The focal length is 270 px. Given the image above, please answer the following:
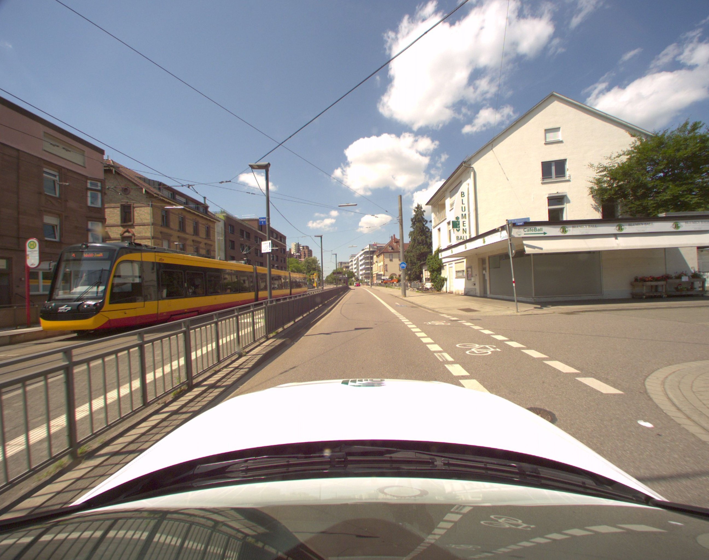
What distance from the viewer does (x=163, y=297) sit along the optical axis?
11.4 metres

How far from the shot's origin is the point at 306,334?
7.82m

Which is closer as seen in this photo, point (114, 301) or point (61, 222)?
point (114, 301)

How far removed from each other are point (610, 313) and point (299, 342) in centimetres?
1099

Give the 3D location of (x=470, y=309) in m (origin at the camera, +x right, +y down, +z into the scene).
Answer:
(5.18, 1.46, 12.42)

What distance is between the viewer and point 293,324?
8.88 meters

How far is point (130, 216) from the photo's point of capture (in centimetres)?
3364

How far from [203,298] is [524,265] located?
56.4 feet

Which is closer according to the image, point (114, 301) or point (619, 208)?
point (114, 301)

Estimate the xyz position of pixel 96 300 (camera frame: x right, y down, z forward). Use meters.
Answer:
(-8.95, 0.75, 9.03)

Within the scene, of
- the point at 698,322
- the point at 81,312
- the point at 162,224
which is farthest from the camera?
the point at 162,224

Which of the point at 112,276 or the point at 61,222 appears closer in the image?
the point at 112,276

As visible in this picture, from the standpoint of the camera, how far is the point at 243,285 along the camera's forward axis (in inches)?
812

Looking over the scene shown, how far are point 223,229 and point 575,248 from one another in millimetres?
49282

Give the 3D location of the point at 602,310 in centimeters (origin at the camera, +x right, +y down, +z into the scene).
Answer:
(938, 124, 1025)

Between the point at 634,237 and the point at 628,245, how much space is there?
1.58 ft

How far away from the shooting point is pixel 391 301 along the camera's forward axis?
69.9ft

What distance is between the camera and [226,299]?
1684 cm

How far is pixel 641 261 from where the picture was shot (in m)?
13.3

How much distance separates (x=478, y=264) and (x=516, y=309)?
8.08 meters

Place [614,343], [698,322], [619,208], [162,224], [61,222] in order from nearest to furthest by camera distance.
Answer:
[614,343] < [698,322] < [619,208] < [61,222] < [162,224]

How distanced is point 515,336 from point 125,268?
13.2 metres

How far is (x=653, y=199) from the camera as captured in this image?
49.8 ft
